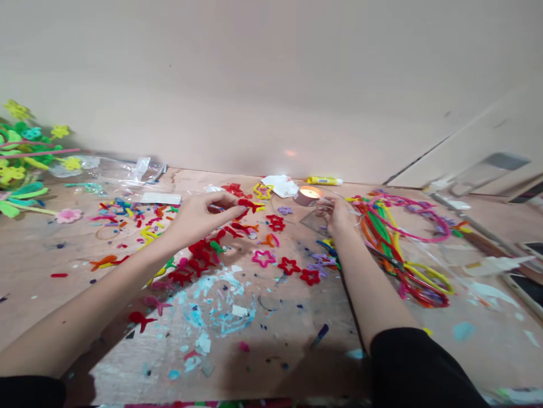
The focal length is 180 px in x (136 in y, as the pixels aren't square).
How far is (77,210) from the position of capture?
29.4cm

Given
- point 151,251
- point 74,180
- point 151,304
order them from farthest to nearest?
point 74,180, point 151,304, point 151,251

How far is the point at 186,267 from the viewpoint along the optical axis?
289 millimetres

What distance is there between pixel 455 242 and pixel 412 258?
17.9cm

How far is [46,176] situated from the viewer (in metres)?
0.339

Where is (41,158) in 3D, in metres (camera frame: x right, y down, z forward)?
(-0.559, -0.150, 0.331)

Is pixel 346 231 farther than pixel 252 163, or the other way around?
pixel 252 163

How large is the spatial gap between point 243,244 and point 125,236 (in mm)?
236

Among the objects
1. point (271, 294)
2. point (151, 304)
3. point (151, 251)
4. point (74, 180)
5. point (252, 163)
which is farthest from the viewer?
point (252, 163)

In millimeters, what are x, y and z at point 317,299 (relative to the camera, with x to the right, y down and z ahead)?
(74, 211, 324)

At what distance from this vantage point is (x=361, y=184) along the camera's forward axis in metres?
0.714

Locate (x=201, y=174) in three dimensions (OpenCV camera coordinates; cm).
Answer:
(-21.6, -12.3, 52.5)

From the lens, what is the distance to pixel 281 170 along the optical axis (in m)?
0.619

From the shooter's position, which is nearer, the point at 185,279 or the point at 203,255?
the point at 185,279

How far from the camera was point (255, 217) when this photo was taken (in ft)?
1.440

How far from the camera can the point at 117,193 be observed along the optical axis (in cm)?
35.8

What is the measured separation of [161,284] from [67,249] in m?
0.197

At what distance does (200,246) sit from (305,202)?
31.9cm

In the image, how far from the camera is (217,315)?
25.2cm

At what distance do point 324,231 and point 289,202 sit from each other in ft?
0.436

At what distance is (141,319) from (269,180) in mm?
495

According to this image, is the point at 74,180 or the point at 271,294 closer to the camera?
the point at 271,294

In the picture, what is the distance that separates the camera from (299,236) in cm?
43.0
